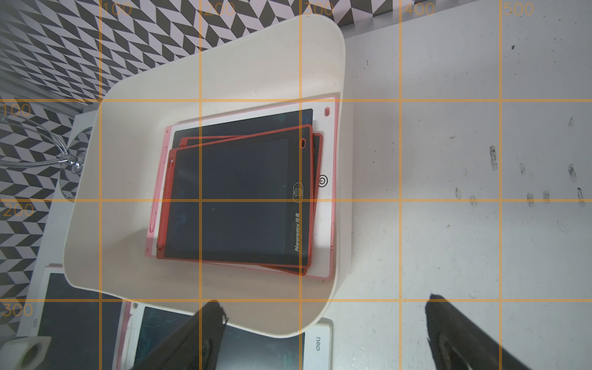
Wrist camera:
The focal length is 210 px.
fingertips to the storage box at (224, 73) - 26.4 centimeters.
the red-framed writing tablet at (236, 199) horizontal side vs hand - Left.
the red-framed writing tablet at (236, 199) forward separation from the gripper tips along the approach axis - 15.7 centimeters.
